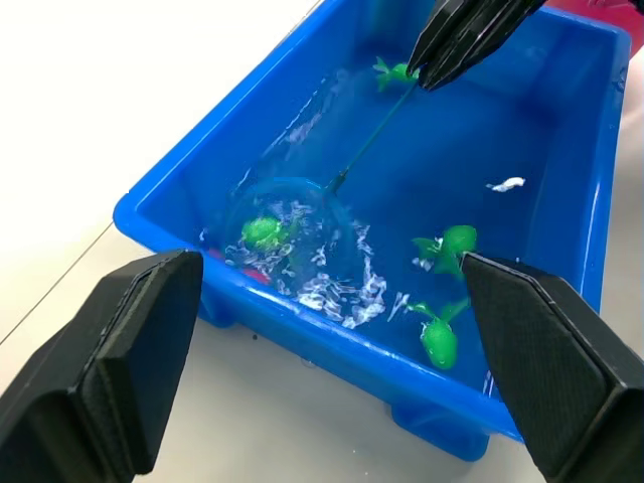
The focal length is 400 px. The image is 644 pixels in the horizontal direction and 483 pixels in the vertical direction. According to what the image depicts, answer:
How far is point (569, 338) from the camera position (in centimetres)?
6.2

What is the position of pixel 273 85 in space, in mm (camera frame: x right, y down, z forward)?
(-29, -95, 240)

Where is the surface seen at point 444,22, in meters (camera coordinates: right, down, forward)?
(0.057, -0.101, 0.181)

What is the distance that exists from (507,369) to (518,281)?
0.061 feet

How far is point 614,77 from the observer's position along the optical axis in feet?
0.826

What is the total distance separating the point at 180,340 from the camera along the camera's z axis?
8.3cm

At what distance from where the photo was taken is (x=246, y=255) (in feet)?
0.738

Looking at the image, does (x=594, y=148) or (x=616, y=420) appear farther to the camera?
(x=594, y=148)

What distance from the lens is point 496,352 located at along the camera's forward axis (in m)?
0.083

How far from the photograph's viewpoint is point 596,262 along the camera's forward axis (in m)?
0.172

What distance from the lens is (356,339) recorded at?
5.78 inches

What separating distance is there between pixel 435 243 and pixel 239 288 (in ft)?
0.437

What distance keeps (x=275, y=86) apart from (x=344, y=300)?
0.451 feet

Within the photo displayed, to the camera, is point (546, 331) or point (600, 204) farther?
point (600, 204)

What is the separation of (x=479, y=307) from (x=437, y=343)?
4.59 inches

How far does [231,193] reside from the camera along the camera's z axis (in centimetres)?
24.1

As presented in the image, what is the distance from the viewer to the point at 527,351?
0.072 m

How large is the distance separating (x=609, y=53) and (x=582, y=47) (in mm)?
21

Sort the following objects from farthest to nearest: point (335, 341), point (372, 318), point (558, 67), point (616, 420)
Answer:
1. point (558, 67)
2. point (372, 318)
3. point (335, 341)
4. point (616, 420)

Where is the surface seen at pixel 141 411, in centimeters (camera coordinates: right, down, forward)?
(-2.9, 2.8, 6.3)

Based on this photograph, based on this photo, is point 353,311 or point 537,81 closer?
point 353,311

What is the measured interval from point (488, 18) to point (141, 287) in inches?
7.17

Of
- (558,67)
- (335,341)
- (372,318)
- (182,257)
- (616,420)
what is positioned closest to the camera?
(616,420)
